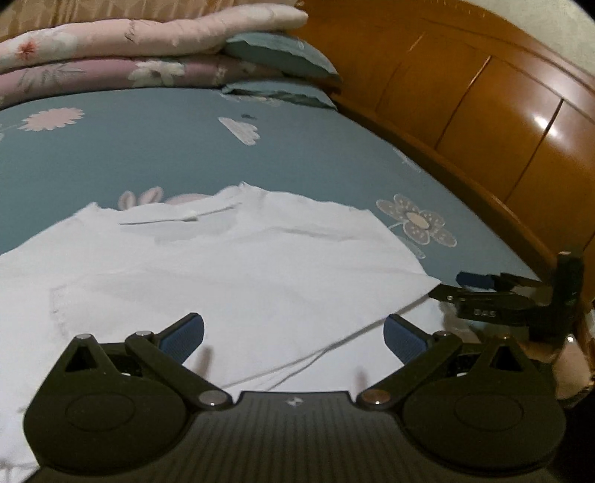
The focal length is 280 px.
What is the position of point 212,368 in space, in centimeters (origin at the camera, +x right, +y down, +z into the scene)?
(-5.3, 7.6, 16.5)

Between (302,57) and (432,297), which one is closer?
(432,297)

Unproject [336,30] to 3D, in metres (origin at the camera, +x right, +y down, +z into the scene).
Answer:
(0.184, -0.955, 0.901)

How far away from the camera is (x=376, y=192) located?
18.90 inches

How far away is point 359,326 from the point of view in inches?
8.91

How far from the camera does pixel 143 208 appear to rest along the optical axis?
253mm

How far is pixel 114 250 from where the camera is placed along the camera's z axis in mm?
204

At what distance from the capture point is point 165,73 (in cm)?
60.2

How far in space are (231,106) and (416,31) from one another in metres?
0.714

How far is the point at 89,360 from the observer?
0.069m

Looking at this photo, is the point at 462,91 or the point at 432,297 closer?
the point at 432,297

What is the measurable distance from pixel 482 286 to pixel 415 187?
0.348 metres

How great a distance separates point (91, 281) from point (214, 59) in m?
0.803

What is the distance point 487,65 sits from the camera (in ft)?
1.736

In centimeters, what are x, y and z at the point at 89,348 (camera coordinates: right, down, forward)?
(-6.7, 3.2, 6.9)

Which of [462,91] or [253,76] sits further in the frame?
[253,76]

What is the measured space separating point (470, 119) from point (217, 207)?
0.737 meters

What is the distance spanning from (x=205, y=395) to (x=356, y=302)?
200mm

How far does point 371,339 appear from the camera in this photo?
22.5 centimetres

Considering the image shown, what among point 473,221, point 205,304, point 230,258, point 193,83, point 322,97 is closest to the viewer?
point 205,304

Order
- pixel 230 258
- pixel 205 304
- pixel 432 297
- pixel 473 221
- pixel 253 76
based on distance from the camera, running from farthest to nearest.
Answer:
pixel 253 76 > pixel 473 221 > pixel 432 297 > pixel 230 258 > pixel 205 304

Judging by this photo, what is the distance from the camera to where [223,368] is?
168mm

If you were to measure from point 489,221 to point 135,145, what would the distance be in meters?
0.798
